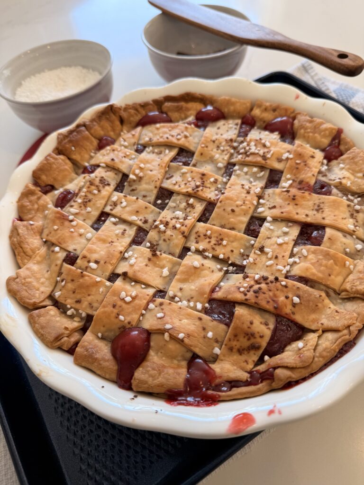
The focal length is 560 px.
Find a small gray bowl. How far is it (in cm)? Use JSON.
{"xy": [193, 45], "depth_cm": 60.4}
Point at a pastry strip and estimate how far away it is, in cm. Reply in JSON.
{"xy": [285, 301], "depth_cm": 39.0}
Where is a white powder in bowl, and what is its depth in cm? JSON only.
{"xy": [56, 84], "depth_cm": 57.9}
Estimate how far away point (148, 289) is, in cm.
41.0
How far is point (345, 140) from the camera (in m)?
0.47
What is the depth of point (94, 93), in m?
0.56
